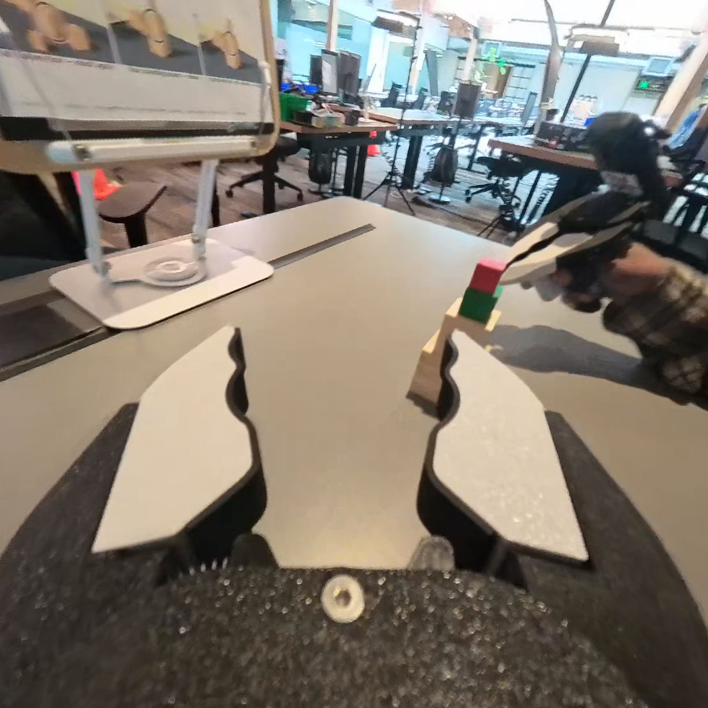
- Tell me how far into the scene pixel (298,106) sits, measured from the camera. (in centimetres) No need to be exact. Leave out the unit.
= 219
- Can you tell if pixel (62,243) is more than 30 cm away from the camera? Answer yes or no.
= yes
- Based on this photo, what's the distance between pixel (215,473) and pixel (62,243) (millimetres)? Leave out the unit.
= 817
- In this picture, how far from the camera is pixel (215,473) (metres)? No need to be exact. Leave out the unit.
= 0.07
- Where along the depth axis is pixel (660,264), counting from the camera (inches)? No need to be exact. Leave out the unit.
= 14
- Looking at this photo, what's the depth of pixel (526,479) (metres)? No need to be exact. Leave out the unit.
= 0.07
